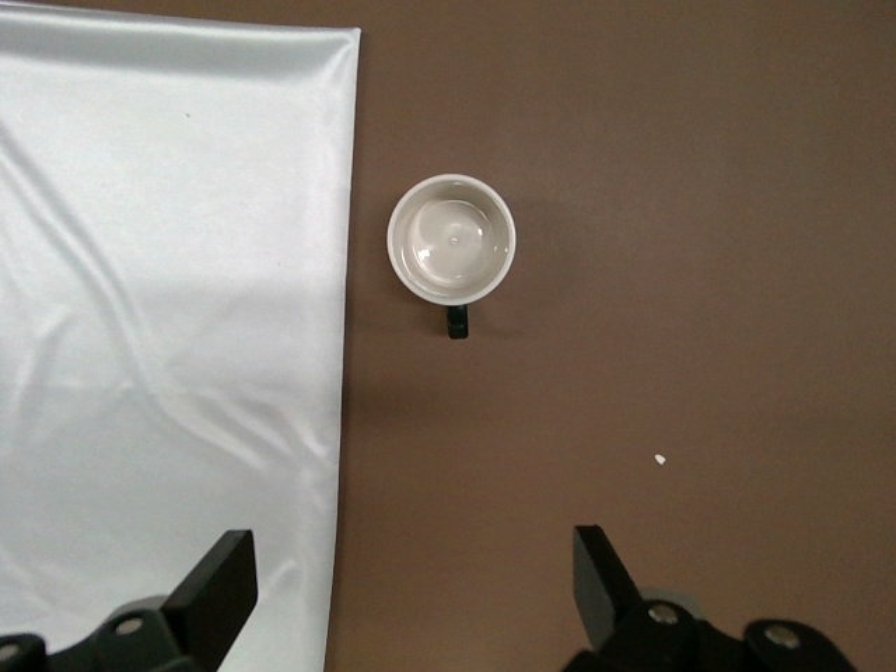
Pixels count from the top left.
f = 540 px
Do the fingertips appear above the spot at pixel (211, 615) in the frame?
Yes.

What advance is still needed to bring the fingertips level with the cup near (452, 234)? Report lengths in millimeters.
333 mm.

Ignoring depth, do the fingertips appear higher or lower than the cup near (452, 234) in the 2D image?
Lower.

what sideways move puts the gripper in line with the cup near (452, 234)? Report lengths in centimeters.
Right by 1.5 cm.

